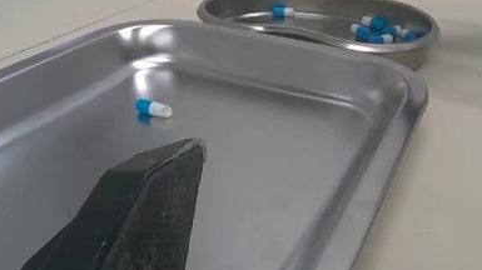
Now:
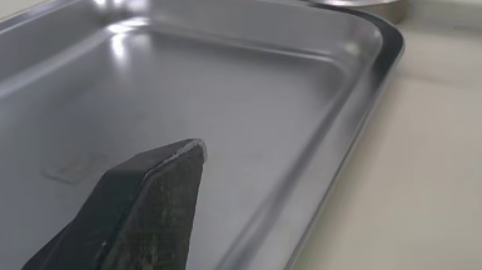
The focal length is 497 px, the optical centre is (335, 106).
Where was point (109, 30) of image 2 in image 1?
[133, 66]
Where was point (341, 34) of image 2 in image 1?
[363, 80]
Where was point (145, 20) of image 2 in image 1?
[169, 57]
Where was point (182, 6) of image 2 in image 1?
[206, 45]
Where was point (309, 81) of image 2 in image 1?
[332, 127]
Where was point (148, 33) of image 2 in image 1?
[171, 70]
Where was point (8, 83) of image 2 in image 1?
[34, 117]
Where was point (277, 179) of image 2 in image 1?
[303, 232]
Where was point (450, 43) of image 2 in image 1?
[470, 91]
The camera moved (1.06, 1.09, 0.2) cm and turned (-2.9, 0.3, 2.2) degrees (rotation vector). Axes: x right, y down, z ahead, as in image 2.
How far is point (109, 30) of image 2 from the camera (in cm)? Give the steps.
In image 1: (133, 66)
Lens distortion: small
With the camera's turn undone = (133, 66) rotated by (2.9, -0.3, -2.2) degrees = (127, 48)
Parallax in x = 127 − 109 = 18 px
Pixels from centre = 127 − 335 = -208 px
Depth = (focal length × move right − pixels from centre × move ahead) ÷ parallax = (497 × 1.06 − (-208) × 0.2) ÷ 18 = (526.82 − (-41.6)) ÷ 18 = 568.42 ÷ 18 = 31.6 cm
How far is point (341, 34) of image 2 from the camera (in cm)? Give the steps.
In image 1: (363, 80)
Lens distortion: small
With the camera's turn undone = (363, 80) rotated by (2.9, -0.3, -2.2) degrees = (359, 54)
Parallax in y = 54 − 34 = 20 px
Pixels from centre = 54 − 106 = -52 px
Depth = (focal length × move down − pixels from centre × move ahead) ÷ parallax = (497 × 1.09 − (-52) × 0.2) ÷ 20 = (541.73 − (-10.4)) ÷ 20 = 552.13 ÷ 20 = 27.6 cm
